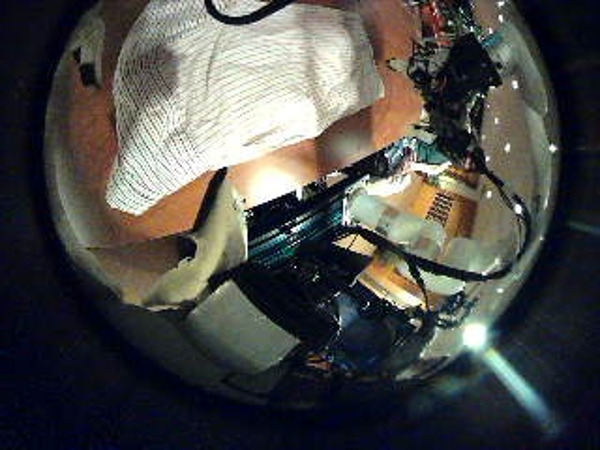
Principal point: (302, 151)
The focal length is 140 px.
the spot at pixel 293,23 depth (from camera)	6.0 in
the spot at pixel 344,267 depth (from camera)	14.0 in
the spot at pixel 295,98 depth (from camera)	6.9 in
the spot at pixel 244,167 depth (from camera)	7.4 in
